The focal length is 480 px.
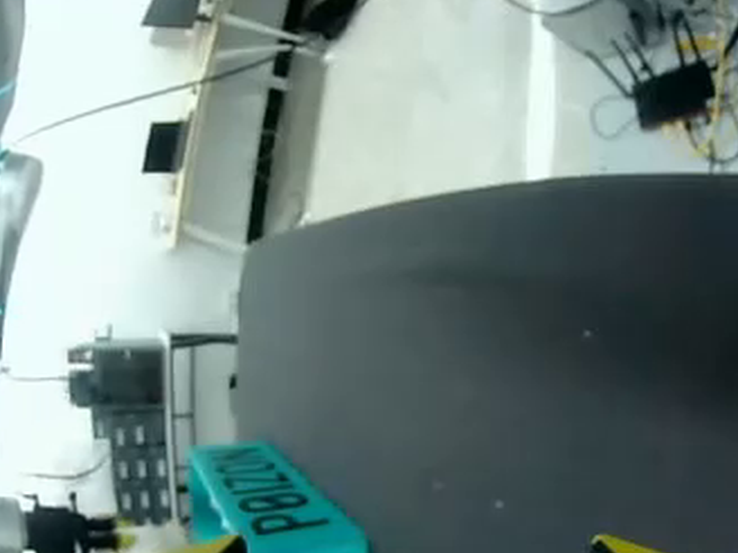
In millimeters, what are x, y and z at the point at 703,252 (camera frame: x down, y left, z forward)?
(-23, -197, 235)

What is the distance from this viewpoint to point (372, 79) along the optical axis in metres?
2.273

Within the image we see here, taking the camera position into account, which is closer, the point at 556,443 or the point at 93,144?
the point at 556,443

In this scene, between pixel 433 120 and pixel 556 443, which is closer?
pixel 556 443

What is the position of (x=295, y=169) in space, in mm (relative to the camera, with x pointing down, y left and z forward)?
(-700, 476, 3016)

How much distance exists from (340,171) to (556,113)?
144.3 cm

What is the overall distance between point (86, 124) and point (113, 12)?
0.934m

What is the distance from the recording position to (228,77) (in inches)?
128.98

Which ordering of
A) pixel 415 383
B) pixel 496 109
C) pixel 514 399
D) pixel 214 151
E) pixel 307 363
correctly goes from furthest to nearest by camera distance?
pixel 214 151 → pixel 496 109 → pixel 307 363 → pixel 415 383 → pixel 514 399

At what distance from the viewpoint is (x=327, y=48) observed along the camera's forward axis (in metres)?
2.883

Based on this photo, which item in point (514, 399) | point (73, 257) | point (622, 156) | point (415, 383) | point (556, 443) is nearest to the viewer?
point (556, 443)

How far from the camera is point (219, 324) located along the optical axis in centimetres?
321.1

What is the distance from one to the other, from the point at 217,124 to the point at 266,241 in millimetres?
2710

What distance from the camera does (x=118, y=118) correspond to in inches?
111.90

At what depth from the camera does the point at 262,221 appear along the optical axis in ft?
11.281

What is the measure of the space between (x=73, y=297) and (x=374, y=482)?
9.663 feet

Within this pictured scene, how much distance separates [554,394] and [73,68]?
3638 millimetres

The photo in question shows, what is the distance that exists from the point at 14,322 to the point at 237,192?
1.819 m

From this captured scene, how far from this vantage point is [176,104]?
303.6 cm

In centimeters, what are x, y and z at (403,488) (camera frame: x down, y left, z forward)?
(22.4, -3.5, 46.7)

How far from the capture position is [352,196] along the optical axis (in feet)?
7.526

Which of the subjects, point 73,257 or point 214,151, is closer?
point 73,257

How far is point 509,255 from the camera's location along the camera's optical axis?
1.235ft
